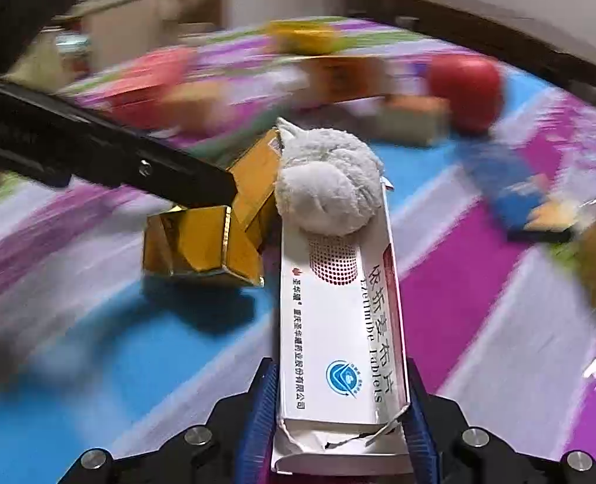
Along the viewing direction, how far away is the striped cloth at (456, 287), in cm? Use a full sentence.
Along the camera's viewing axis, the striped cloth at (456, 287) is 16.3 cm out.
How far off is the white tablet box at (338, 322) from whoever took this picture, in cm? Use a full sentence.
From where the picture was taken, the white tablet box at (338, 322) is about 12.3 cm away.
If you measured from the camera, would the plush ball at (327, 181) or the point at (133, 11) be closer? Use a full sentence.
The nearer to the camera, of the plush ball at (327, 181) and the point at (133, 11), is the plush ball at (327, 181).
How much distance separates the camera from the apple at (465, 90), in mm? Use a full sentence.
The apple at (465, 90) has a depth from the camera of 235 mm.
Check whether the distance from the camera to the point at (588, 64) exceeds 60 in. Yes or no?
No
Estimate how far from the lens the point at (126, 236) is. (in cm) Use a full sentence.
The camera is separated from the point at (126, 236) by 19.0 cm.
